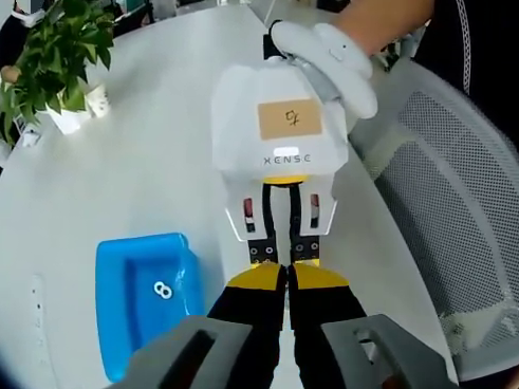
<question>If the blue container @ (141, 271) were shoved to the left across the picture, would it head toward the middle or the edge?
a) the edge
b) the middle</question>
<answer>a</answer>
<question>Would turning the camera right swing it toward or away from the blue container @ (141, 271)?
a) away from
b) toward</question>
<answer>a</answer>
